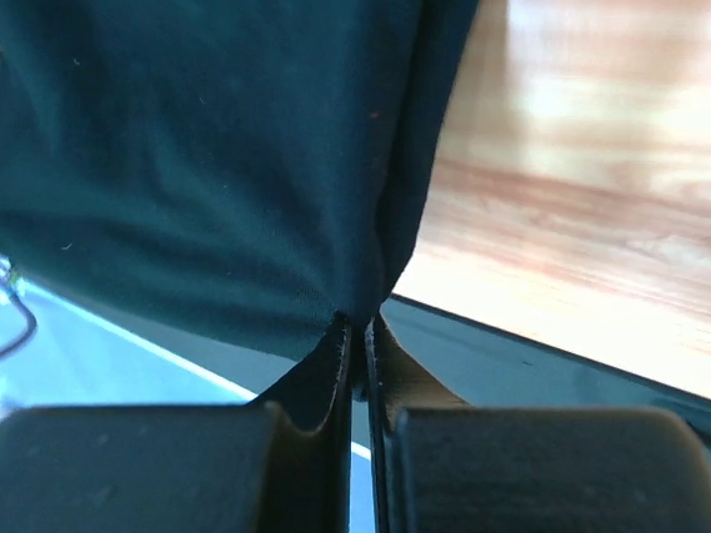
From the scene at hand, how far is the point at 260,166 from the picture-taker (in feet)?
0.66

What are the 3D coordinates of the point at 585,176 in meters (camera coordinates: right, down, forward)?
(0.074, -0.029, 0.152)

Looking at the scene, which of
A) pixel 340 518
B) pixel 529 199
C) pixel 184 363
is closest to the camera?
pixel 340 518

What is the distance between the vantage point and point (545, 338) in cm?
19.3

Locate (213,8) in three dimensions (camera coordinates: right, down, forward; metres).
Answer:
(-0.053, -0.097, 0.179)

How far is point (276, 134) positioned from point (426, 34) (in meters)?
0.07

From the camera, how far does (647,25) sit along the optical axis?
123 mm

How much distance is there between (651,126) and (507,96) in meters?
0.04

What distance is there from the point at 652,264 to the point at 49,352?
53.5 cm

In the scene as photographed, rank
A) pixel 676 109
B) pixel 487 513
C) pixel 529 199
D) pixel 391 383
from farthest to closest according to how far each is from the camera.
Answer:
pixel 529 199 > pixel 676 109 > pixel 391 383 > pixel 487 513

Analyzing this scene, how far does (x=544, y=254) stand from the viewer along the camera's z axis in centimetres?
17.4

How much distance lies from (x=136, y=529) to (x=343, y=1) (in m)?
0.16

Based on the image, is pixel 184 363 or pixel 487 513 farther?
pixel 184 363

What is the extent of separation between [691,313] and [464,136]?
0.10 m

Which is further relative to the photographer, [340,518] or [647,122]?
[647,122]

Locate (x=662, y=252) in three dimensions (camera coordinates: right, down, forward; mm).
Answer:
(99, -4, 152)

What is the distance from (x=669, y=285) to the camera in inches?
6.17

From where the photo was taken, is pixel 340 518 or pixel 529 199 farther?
pixel 529 199

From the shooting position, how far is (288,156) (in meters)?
0.19

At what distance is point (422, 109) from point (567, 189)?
0.182 feet

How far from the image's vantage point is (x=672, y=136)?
13.4 centimetres

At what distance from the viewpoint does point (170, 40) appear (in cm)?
19.5

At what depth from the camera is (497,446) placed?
1.26 inches
